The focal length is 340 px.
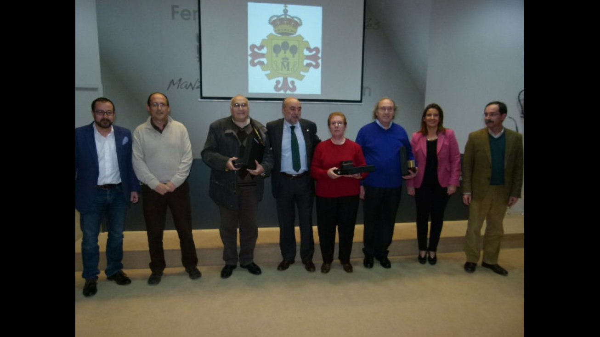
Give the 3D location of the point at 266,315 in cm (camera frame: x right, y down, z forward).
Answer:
(-25, 107, 246)

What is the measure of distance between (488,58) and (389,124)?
2574 mm

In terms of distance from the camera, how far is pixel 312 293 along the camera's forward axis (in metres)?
2.79

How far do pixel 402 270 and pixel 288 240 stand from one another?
115 centimetres

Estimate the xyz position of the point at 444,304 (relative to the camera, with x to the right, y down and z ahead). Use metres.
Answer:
(1.13, 1.06, 2.64)

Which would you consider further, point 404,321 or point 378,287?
point 378,287

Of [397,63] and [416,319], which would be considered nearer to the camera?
[416,319]

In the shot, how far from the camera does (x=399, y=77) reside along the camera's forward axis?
175 inches

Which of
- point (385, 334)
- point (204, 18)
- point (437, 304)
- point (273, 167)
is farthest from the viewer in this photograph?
point (204, 18)

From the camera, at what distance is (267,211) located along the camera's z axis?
14.1 ft

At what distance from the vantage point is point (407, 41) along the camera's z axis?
4.41 m

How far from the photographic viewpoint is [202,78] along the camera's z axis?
399 cm

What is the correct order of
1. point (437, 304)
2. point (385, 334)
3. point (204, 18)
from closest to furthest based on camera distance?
point (385, 334) → point (437, 304) → point (204, 18)

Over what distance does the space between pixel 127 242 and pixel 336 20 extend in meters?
3.52

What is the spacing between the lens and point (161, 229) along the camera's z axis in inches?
117

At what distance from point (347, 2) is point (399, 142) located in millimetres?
2105

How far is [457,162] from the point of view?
320cm

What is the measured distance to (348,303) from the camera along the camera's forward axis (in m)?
2.63

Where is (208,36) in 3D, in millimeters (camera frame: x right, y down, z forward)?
(-1068, -1542, 3934)

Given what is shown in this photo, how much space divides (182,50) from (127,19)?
0.65 metres

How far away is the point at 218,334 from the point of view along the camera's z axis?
2217mm

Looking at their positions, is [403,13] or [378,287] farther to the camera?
[403,13]

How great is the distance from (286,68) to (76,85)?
94.2 inches
